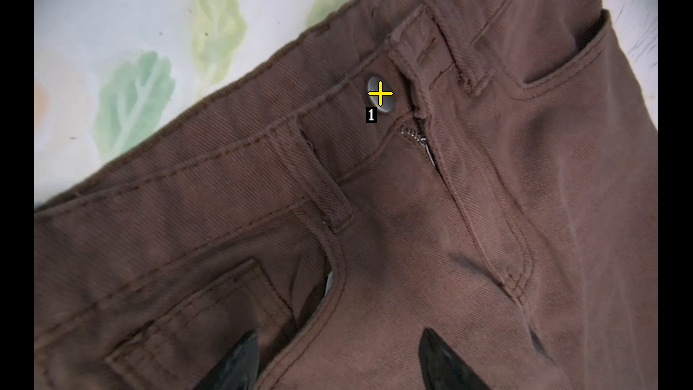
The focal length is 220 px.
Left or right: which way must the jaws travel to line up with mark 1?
right

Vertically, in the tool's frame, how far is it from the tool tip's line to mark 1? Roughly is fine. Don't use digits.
nine centimetres up

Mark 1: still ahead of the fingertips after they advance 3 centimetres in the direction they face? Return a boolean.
true

